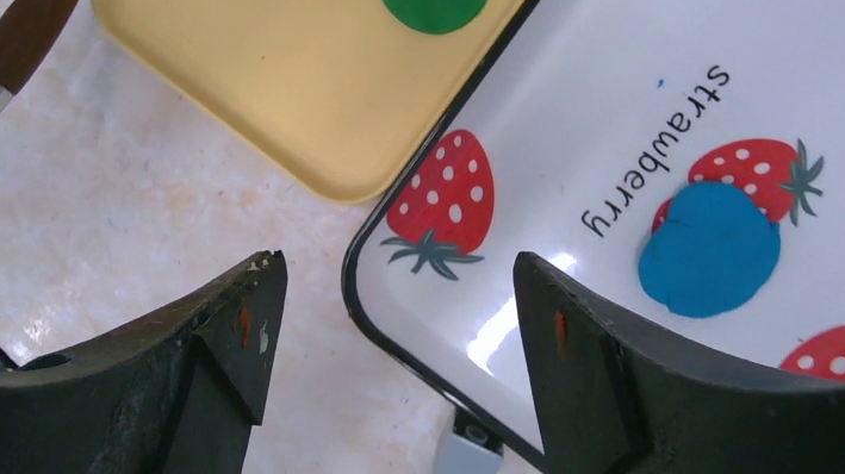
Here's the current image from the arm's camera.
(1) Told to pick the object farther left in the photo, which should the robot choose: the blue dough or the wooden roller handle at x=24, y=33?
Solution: the wooden roller handle
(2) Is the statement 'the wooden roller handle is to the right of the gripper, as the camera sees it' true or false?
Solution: false
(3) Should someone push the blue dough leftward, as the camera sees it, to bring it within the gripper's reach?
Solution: yes
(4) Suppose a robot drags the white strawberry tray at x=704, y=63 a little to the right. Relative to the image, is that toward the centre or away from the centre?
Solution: away from the centre
